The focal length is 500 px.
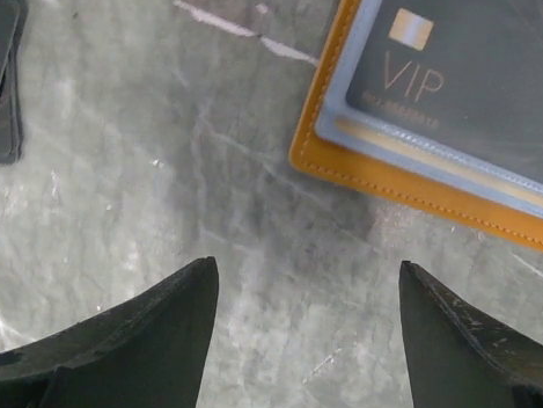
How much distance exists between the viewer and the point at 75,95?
0.162 m

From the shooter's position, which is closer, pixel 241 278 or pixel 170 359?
pixel 170 359

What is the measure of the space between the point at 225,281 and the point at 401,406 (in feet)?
0.298

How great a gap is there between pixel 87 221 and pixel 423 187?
0.370ft

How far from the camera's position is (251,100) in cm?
16.1

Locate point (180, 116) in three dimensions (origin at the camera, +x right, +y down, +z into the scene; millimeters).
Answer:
(-28, -28, 163)

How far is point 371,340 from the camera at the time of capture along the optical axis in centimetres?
18.9

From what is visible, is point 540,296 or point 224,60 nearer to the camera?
point 224,60

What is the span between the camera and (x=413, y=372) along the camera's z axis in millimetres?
120

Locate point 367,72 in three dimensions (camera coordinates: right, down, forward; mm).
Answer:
(28, -38, 144)

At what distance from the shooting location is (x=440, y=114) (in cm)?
14.7

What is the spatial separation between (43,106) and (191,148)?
1.82 inches

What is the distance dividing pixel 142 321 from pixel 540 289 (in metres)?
0.153

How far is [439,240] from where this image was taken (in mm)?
175

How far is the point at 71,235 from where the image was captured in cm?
17.7

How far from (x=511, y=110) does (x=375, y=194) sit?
1.94 inches

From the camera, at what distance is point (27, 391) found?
2.32 inches

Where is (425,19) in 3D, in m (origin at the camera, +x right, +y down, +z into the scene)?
(0.044, -0.053, 0.139)

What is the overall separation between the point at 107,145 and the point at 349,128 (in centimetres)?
7.7

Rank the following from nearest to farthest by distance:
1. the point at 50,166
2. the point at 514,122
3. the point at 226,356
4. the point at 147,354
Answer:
the point at 147,354 < the point at 514,122 < the point at 50,166 < the point at 226,356

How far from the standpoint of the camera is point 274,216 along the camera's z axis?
17.3cm

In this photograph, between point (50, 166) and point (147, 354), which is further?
point (50, 166)

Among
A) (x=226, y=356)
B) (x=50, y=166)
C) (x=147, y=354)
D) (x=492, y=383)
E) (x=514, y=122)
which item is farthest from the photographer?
(x=226, y=356)
